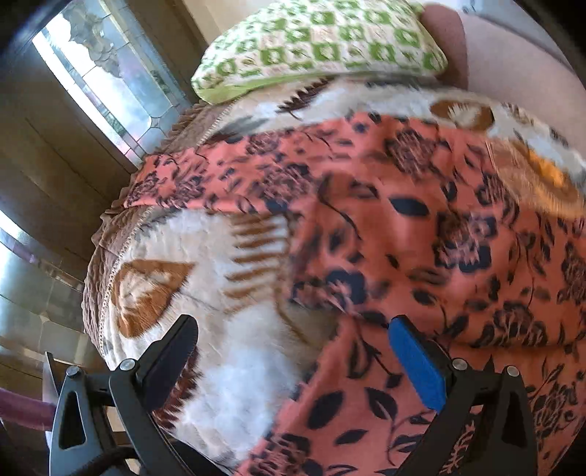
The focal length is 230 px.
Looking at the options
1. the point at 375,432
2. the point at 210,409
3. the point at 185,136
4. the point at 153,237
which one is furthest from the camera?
the point at 185,136

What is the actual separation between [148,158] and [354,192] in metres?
0.409

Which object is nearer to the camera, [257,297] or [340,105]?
[257,297]

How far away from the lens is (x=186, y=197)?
0.867 feet

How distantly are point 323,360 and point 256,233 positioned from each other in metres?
0.130

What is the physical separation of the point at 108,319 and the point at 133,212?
181 mm

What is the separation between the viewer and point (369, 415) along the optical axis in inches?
4.16

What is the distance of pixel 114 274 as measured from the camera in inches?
9.77

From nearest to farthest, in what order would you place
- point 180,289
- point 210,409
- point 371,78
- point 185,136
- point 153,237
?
1. point 210,409
2. point 180,289
3. point 153,237
4. point 371,78
5. point 185,136

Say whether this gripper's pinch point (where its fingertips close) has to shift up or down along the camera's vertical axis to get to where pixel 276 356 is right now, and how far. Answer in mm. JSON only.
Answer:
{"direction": "down", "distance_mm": 30}

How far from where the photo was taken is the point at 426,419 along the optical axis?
0.307ft

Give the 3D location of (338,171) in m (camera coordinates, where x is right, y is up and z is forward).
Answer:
(0.044, 0.077, 0.204)

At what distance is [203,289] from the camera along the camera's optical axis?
0.197 m

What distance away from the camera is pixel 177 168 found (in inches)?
12.36

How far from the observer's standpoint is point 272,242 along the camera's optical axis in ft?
0.646

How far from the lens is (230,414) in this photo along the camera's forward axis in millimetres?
135

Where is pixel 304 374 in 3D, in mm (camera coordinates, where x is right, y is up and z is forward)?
(8, -75, 123)

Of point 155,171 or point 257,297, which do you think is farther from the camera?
point 155,171

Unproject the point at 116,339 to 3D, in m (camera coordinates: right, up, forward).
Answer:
(-0.225, -0.112, 0.206)

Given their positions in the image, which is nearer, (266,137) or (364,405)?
(364,405)

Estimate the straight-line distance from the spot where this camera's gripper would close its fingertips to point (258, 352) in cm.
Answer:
3.8

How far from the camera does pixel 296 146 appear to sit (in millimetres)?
250

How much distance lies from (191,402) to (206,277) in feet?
0.396

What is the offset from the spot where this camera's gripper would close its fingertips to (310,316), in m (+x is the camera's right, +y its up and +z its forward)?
(0.012, -0.008, 0.013)

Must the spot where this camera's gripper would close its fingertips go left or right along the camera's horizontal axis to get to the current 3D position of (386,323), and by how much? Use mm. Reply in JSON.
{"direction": "right", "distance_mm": 60}

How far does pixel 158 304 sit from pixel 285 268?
0.147 meters

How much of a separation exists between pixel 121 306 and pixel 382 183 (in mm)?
322
